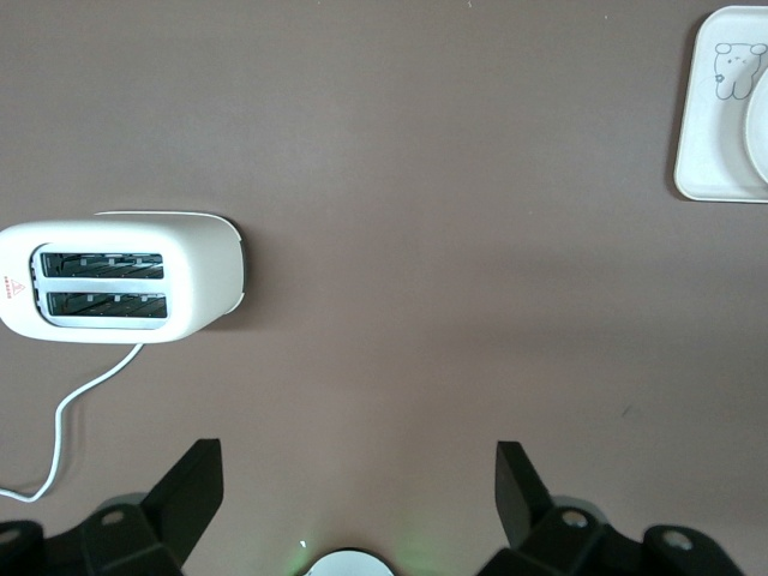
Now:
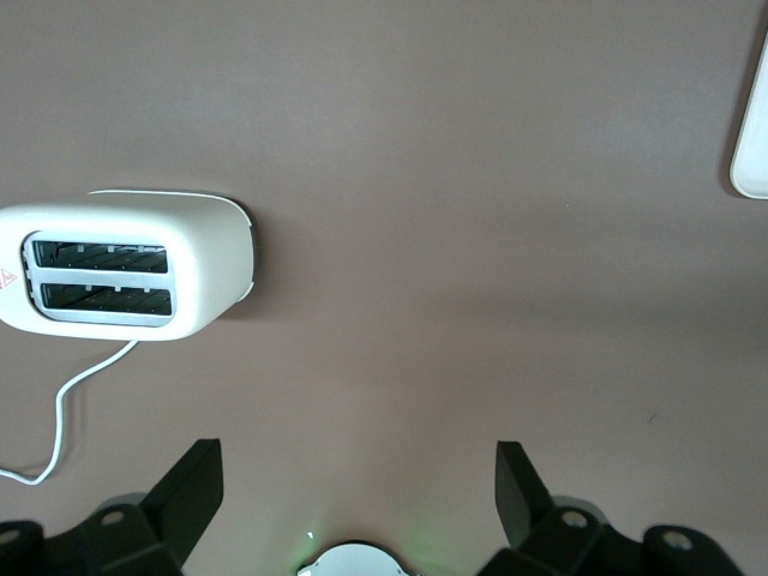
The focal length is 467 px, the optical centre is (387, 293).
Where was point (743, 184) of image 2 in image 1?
[687, 188]
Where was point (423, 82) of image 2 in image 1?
[393, 106]
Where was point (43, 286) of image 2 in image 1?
[49, 295]
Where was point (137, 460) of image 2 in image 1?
[133, 473]
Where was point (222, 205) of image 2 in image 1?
[214, 221]
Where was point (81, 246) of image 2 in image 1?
[84, 260]
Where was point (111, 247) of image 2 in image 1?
[111, 260]
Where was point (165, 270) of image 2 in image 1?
[161, 276]
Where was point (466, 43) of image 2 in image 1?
[430, 71]
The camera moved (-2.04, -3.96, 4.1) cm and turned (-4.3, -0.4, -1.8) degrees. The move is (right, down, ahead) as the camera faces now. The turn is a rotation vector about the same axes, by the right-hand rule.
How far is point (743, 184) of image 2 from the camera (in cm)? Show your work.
Same point in image 1: (687, 188)
Lens distortion: small
With the camera's turn undone = (687, 188) rotated by (4.3, 0.4, 1.8) degrees = (701, 160)
Shift in x = 701 − 743 = -42 px
Pixels from centre = 701 − 387 = 314 px
Depth = (focal length × move right − pixels from centre × move ahead) / shift = (467 × (-2.04) − 314 × 4.1) / (-42) = (-952.68 − 1287.4) / (-42) = -2240.08 / (-42) = 53.3 cm
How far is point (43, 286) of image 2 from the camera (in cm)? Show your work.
Same point in image 1: (49, 295)
Lens distortion: small
With the camera's turn undone = (49, 295) rotated by (4.3, 0.4, 1.8) degrees = (53, 249)
Shift in y = 249 − 286 = -37 px
Pixels from centre = 249 − 293 = -44 px
Depth = (focal length × move down − pixels from centre × move ahead) / shift = (467 × (-3.96) − (-44) × 4.1) / (-37) = (-1849.32 − (-180.4)) / (-37) = -1668.92 / (-37) = 45.1 cm
